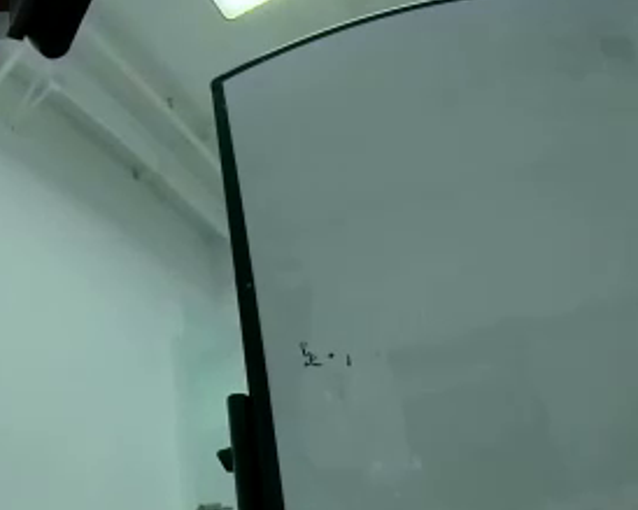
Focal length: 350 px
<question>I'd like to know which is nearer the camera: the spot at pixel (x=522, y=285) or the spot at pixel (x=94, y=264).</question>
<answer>spot at pixel (x=522, y=285)</answer>
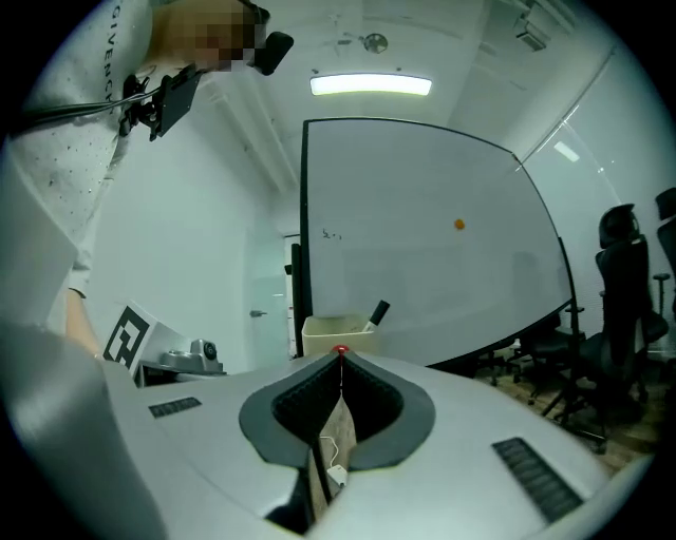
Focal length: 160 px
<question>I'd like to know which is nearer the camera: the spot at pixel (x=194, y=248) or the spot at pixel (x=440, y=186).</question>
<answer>spot at pixel (x=440, y=186)</answer>
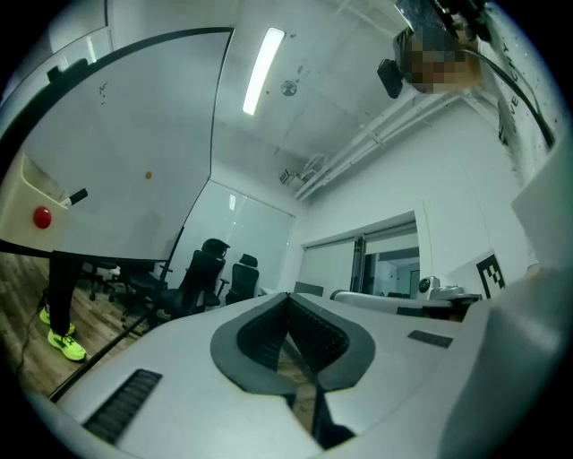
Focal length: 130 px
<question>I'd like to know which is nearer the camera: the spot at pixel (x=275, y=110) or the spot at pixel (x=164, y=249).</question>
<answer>spot at pixel (x=164, y=249)</answer>
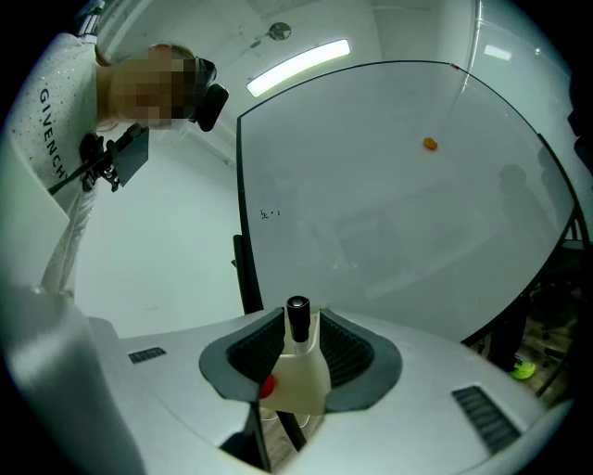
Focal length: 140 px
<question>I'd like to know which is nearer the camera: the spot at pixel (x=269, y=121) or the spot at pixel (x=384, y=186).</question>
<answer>spot at pixel (x=384, y=186)</answer>
